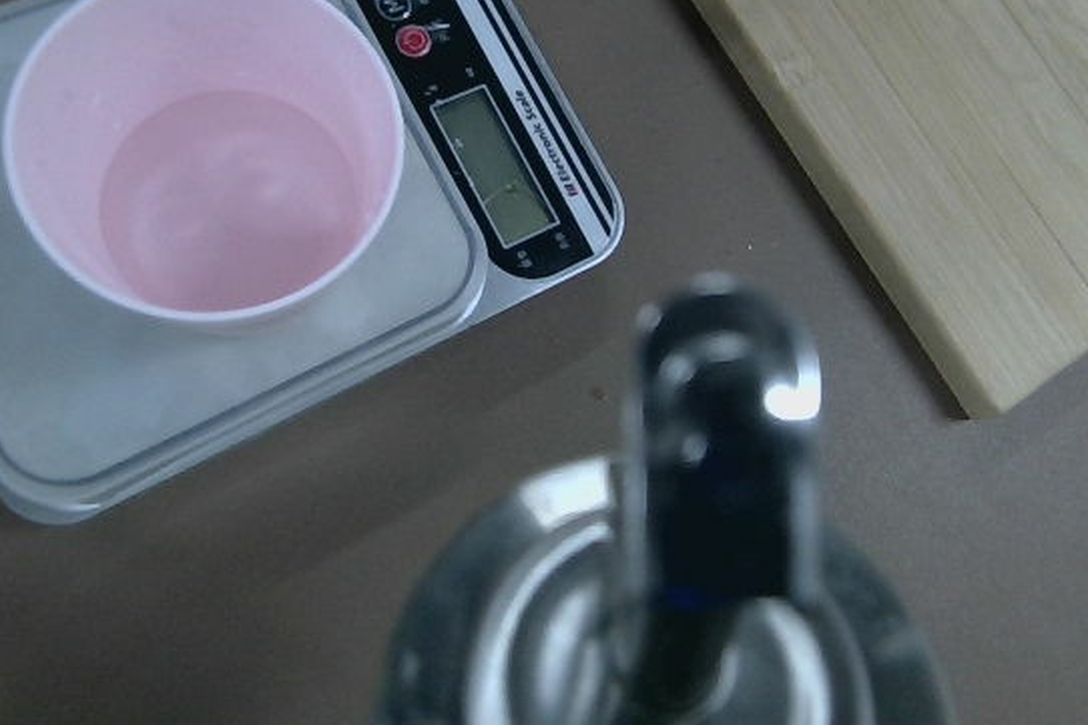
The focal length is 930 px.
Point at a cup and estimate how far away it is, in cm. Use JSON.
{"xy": [205, 129], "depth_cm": 24.7}
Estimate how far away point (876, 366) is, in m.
0.337
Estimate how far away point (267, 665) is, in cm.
27.4
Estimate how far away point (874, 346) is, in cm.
33.9
